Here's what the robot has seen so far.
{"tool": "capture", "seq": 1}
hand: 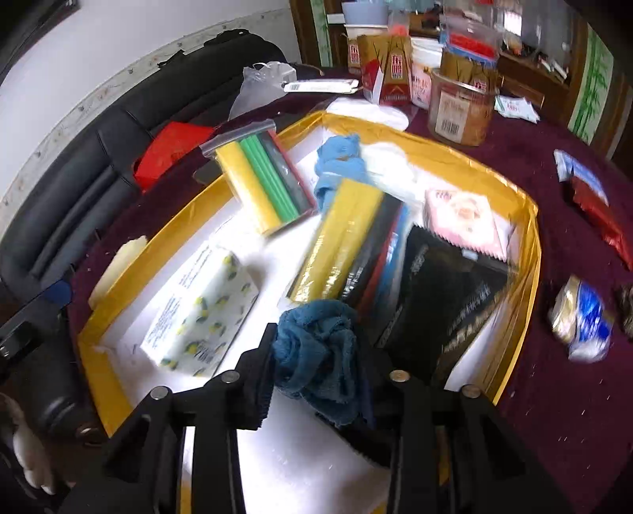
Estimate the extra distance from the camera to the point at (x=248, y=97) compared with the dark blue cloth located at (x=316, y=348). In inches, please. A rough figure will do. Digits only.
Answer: 24
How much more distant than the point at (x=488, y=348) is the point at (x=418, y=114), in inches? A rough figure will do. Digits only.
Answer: 6
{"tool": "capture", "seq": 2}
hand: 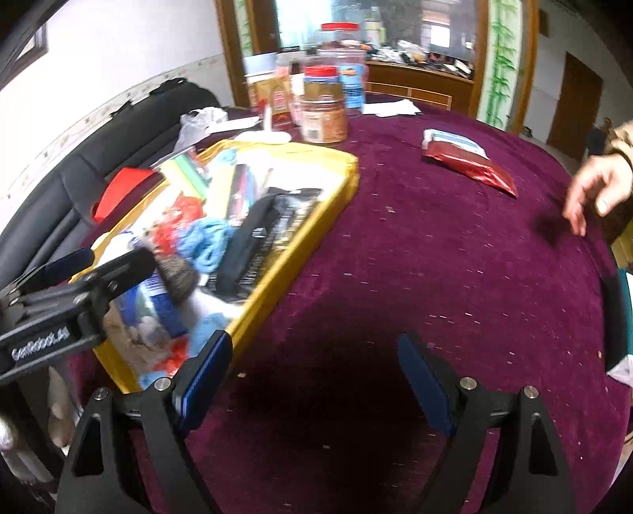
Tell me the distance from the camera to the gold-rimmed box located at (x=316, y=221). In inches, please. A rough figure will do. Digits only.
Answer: 8
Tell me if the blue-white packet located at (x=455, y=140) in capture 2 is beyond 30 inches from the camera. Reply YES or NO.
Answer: NO
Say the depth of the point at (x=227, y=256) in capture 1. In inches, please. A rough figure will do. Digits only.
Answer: 5
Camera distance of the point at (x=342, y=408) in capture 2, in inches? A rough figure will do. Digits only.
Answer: 6
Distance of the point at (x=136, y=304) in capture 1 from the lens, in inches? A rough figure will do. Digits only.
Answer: 7
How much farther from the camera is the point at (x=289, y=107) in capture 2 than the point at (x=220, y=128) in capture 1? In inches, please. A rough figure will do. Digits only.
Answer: 4
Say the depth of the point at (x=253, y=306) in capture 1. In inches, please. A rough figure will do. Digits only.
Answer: 6
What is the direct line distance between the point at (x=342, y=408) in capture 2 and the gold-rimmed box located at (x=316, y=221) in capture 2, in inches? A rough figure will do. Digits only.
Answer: 6
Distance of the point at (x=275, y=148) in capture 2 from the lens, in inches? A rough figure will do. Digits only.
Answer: 12
